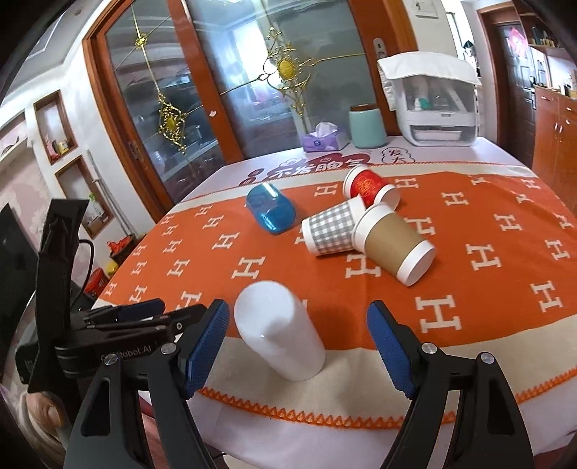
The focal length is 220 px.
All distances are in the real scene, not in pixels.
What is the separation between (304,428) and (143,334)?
15.7 cm

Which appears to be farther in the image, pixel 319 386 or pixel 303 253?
pixel 303 253

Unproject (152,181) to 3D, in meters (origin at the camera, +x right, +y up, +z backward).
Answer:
(-0.957, 0.435, -1.172)

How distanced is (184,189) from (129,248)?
25.45 inches

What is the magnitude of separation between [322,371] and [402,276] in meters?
0.128

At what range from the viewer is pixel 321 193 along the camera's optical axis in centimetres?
46.5

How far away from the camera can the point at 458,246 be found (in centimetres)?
25.2

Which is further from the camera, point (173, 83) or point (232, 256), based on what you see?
point (173, 83)

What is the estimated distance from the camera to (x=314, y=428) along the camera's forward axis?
149mm

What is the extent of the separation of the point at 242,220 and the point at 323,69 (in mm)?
651

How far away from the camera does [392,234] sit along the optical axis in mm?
226

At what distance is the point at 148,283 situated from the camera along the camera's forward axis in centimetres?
39.8

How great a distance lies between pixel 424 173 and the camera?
420 mm

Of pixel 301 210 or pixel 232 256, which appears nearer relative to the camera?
pixel 232 256

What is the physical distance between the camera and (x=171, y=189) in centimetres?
132.9

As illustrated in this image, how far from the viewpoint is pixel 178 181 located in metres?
1.487

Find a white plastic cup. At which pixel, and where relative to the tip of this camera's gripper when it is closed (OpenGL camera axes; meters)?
(277, 329), offset (-0.015, -0.019, -0.014)

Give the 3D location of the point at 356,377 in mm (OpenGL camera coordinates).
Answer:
(55, -122, -179)
